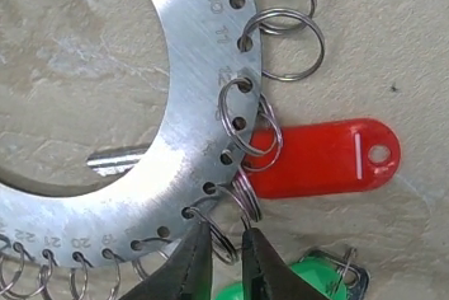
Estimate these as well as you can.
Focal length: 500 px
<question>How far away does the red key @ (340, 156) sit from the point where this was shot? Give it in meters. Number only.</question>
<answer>0.148</answer>
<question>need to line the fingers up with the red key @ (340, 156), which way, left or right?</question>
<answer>right</answer>
